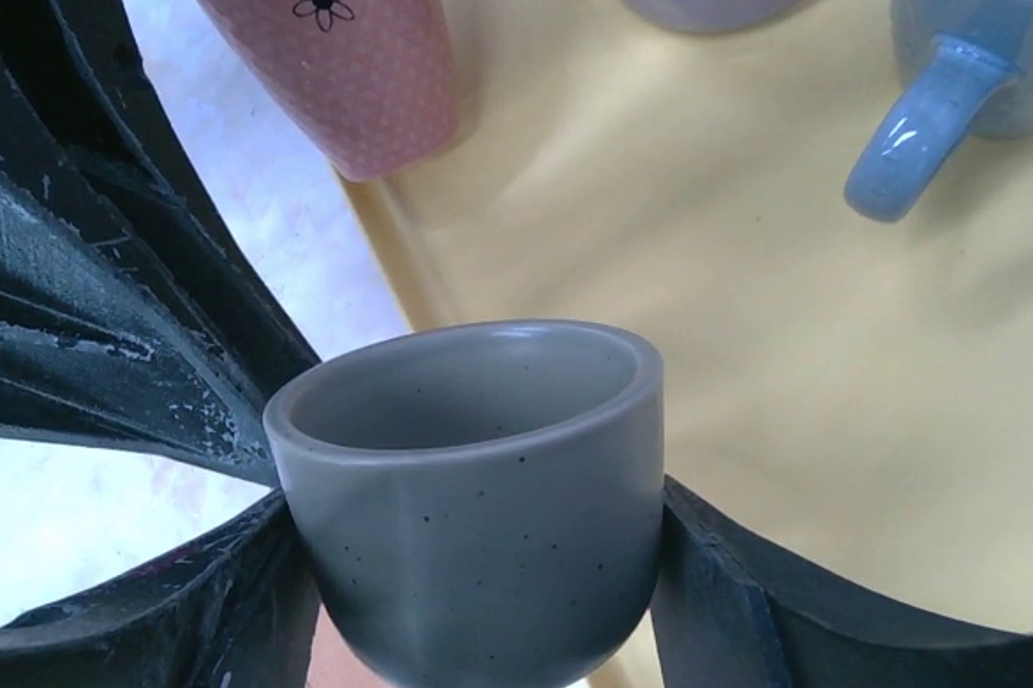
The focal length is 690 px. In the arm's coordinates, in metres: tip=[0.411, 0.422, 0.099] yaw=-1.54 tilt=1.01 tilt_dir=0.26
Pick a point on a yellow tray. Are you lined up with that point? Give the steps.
Yellow tray: pixel (640, 179)
Where the gripper would land, going straight down: (491, 477)
Gap right in the picture ~ 0.023 m
Gap up in the picture ~ 0.090 m
Picture right, in the arm's axes = (cos(yaw), sin(yaw)) = (cos(-1.54), sin(-1.54)) = (0.031, -1.000)
Picture up, in the arm's axes = (-sin(yaw), cos(yaw)) = (1.000, 0.031)
Move = gap right * picture right + gap up * picture up = 0.023 * (0.031, -1.000) + 0.090 * (1.000, 0.031) = (0.091, -0.020) m
New position = tip + move = (0.411, 0.422) + (0.091, -0.020) = (0.502, 0.402) m
Distance to move = sqrt(0.091**2 + (-0.020)**2) = 0.093 m
Lined up (within 0.02 m)? 0.093 >= 0.02, so no
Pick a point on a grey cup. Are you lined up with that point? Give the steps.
Grey cup: pixel (471, 466)
Where the gripper would land, going straight down: (491, 477)
Gap right in the picture ~ 0.018 m, after correcting for the viewing angle (in raw pixels, the point is left of the landing spot)
Gap up in the picture ~ 0.004 m
Picture right, in the arm's axes = (cos(yaw), sin(yaw)) = (cos(-1.54), sin(-1.54)) = (0.031, -1.000)
Picture up, in the arm's axes = (-sin(yaw), cos(yaw)) = (1.000, 0.031)
Move = gap right * picture right + gap up * picture up = 0.018 * (0.031, -1.000) + 0.004 * (1.000, 0.031) = (0.005, -0.018) m
New position = tip + move = (0.411, 0.422) + (0.005, -0.018) = (0.416, 0.404) m
Distance to move = sqrt(0.005**2 + (-0.018)**2) = 0.019 m
Lined up (within 0.02 m)? 0.019 < 0.02, so yes
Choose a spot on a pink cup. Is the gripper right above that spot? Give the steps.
Pink cup: pixel (342, 34)
Where the gripper would land, going straight down: (491, 477)
Gap right in the picture ~ -0.045 m
Gap up in the picture ~ 0.114 m
Picture right, in the arm's axes = (cos(yaw), sin(yaw)) = (cos(-1.54), sin(-1.54)) = (0.031, -1.000)
Picture up, in the arm's axes = (-sin(yaw), cos(yaw)) = (1.000, 0.031)
Move = gap right * picture right + gap up * picture up = -0.045 * (0.031, -1.000) + 0.114 * (1.000, 0.031) = (0.113, 0.049) m
New position = tip + move = (0.411, 0.422) + (0.113, 0.049) = (0.524, 0.471) m
Distance to move = sqrt(0.113**2 + 0.049**2) = 0.123 m
Lined up (within 0.02 m)? 0.123 >= 0.02, so no
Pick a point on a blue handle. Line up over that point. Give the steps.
Blue handle: pixel (935, 112)
Where the gripper would land, going straight down: (491, 477)
Gap right in the picture ~ 0.087 m
Gap up in the picture ~ 0.068 m
Picture right, in the arm's axes = (cos(yaw), sin(yaw)) = (cos(-1.54), sin(-1.54)) = (0.031, -1.000)
Picture up, in the arm's axes = (-sin(yaw), cos(yaw)) = (1.000, 0.031)
Move = gap right * picture right + gap up * picture up = 0.087 * (0.031, -1.000) + 0.068 * (1.000, 0.031) = (0.071, -0.085) m
New position = tip + move = (0.411, 0.422) + (0.071, -0.085) = (0.482, 0.337) m
Distance to move = sqrt(0.071**2 + (-0.085)**2) = 0.111 m
Lined up before moving (within 0.02 m)? 0.111 >= 0.02, so no
